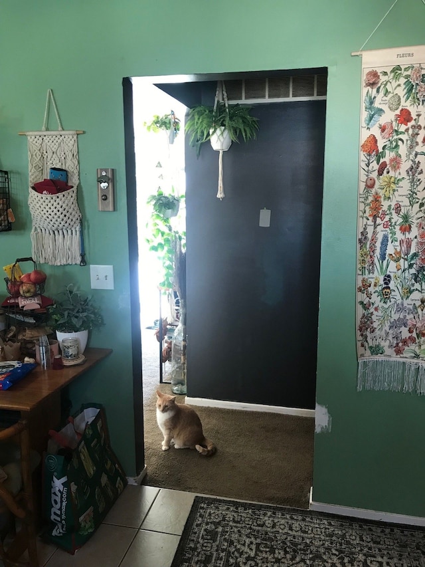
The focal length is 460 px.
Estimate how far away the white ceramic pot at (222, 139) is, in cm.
289.3
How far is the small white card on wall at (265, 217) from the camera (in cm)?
303.1
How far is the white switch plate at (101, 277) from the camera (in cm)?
227.5
